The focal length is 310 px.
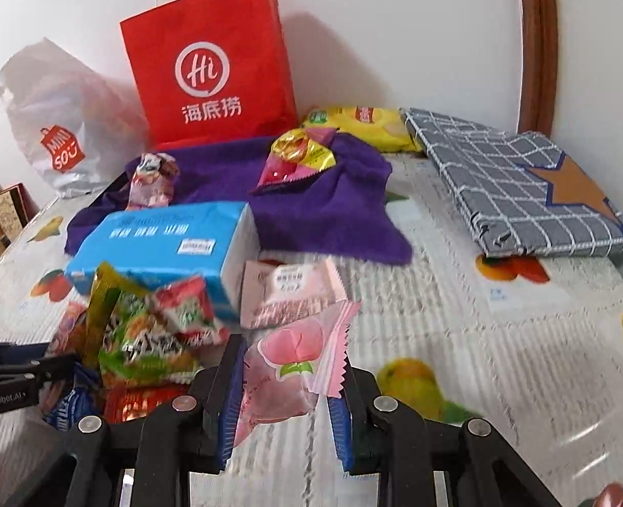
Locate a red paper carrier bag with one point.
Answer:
(213, 70)

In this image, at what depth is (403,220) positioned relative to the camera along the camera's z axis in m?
0.31

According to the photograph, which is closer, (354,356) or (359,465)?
(359,465)

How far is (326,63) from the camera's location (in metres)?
0.47

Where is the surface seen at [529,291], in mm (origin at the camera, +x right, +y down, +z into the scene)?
(188, 30, 221)

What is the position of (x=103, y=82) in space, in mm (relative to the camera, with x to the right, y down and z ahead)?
(-345, -298, 390)

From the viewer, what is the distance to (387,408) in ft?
0.24

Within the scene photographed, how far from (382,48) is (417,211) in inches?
13.07

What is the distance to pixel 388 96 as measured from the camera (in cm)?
49.7

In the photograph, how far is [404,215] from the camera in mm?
312

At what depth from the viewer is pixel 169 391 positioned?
0.524ft

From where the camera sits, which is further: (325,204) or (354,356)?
(325,204)

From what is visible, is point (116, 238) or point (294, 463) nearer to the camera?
point (294, 463)

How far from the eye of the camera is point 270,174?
0.35 meters

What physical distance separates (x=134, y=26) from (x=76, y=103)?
0.15 m

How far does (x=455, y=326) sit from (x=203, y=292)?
0.578ft

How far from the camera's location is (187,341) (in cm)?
18.5

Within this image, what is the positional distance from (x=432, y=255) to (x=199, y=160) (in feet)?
1.16
